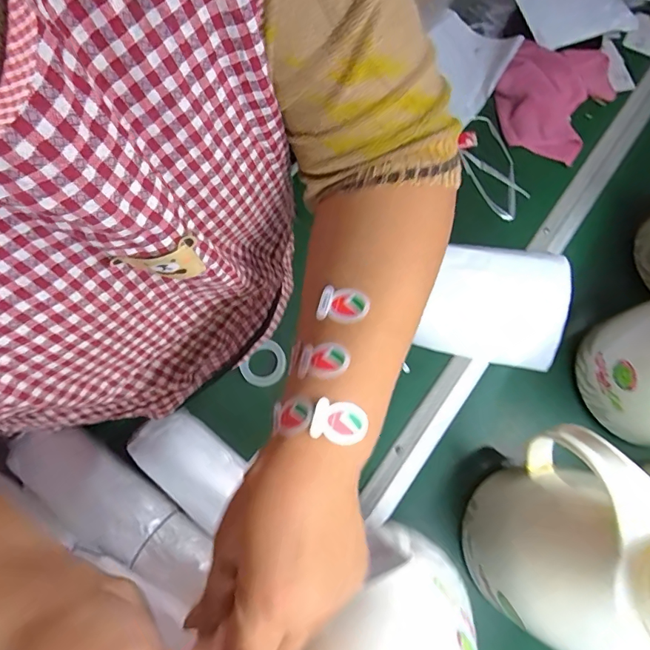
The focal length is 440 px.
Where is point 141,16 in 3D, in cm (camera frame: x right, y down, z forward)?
(-7.3, -12.4, 18.1)

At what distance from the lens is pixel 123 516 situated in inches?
18.23

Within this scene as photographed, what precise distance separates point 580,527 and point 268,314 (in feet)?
1.079

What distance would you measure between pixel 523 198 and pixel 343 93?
1.551 ft

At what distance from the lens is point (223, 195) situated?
270 millimetres

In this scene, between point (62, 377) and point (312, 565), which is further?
point (62, 377)

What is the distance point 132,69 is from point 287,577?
233 millimetres

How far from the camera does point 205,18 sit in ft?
0.644

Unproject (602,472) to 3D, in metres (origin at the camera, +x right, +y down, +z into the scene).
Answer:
(0.200, 0.106, 0.314)

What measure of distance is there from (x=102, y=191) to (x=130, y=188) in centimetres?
1.5

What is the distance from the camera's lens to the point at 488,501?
46.6 centimetres

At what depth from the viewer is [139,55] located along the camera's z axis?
0.622ft

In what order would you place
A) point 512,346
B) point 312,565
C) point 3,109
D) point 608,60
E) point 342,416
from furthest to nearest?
point 608,60 > point 512,346 > point 342,416 > point 312,565 > point 3,109

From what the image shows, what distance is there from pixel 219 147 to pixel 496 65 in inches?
24.12

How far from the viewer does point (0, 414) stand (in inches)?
10.46

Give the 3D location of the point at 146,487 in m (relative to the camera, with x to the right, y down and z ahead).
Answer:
(-0.198, 0.180, 0.493)

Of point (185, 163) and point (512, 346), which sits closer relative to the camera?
point (185, 163)

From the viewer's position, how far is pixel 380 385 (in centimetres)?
25.1

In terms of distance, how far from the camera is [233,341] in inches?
16.51

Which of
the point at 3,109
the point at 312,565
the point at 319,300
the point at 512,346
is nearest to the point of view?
the point at 3,109

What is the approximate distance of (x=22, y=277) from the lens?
0.218m

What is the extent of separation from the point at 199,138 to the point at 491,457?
19.44 inches

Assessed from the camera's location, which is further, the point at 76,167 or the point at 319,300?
the point at 319,300
